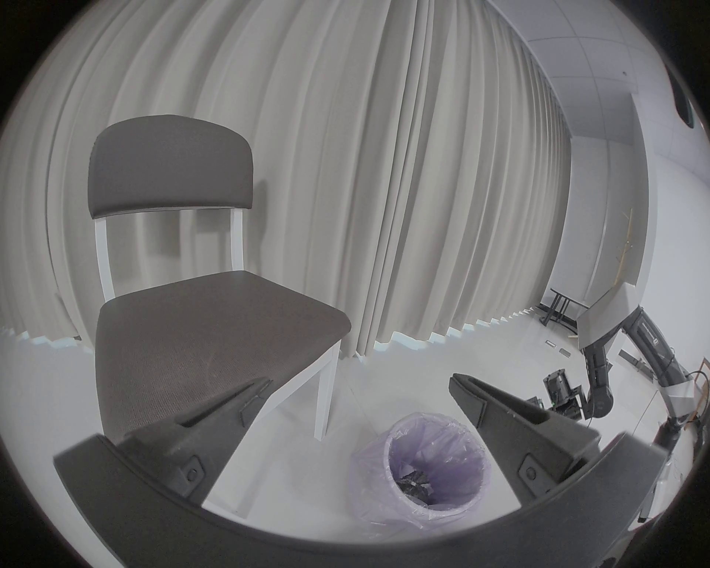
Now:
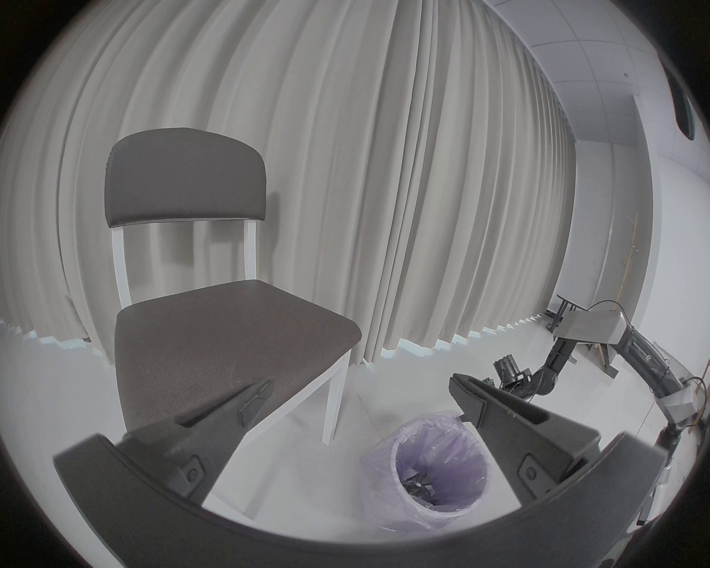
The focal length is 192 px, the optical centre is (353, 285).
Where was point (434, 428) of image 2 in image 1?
[432, 422]
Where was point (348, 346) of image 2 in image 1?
[336, 338]
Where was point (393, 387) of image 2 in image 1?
[386, 380]
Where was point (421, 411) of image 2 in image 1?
[415, 405]
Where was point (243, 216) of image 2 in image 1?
[230, 205]
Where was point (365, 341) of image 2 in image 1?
[357, 334]
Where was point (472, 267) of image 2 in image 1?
[466, 259]
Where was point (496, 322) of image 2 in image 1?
[489, 315]
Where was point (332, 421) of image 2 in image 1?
[324, 416]
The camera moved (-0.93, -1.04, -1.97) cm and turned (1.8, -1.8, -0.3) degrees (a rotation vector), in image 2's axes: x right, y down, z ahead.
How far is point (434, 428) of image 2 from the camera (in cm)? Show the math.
Same point in image 1: (432, 422)
Lens distortion: too large to triangulate
Estimated depth ≈ 36.1 cm
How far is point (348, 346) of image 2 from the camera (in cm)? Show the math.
Same point in image 1: (336, 338)
Lens distortion: small
Corrected for the turn = (336, 338) rotated by (-1.8, 1.8, 0.3) degrees = (342, 344)
Parallax in x = 342 - 348 = -6 px, too small to triangulate
Estimated depth ≈ 31.2 cm
